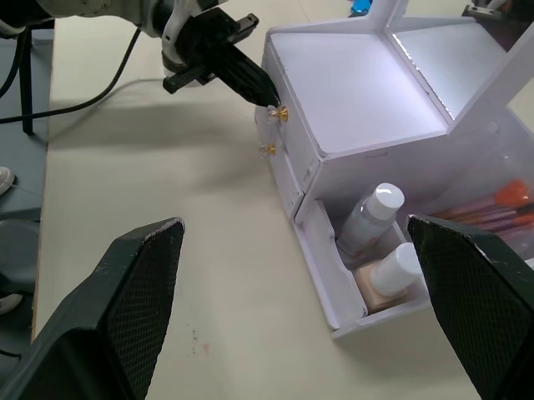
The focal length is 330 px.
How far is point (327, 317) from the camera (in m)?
0.291
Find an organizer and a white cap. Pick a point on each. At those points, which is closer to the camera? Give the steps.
Organizer: at (375, 112), depth ≈ 27.7 cm
White cap: at (397, 271), depth ≈ 21.3 cm
Comparison: 21.3 < 27.7
Answer: white cap
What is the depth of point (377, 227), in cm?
25.3
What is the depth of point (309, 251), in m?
0.316
